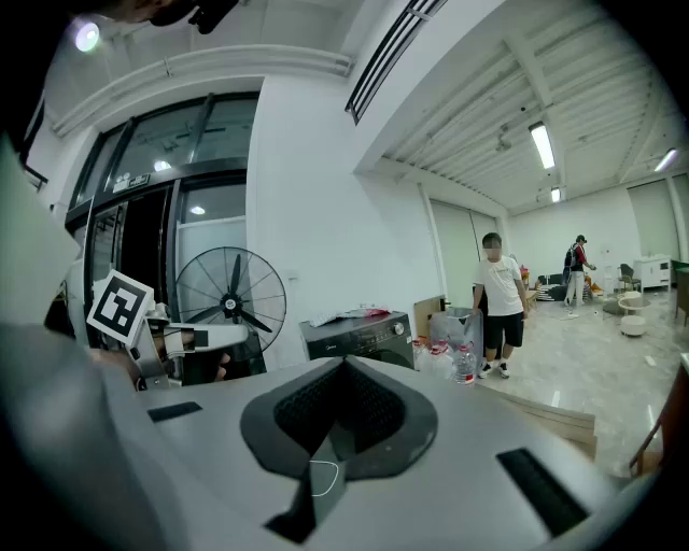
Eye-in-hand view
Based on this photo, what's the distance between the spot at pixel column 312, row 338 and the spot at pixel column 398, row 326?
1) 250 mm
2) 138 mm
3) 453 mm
3)
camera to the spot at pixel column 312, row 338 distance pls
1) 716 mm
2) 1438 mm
1)
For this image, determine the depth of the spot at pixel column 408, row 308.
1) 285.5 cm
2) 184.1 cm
2)
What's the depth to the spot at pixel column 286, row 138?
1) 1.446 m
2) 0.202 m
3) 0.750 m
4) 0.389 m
1)
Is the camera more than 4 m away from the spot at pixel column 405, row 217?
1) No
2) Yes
1)
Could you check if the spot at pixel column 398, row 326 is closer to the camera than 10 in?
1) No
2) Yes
1)
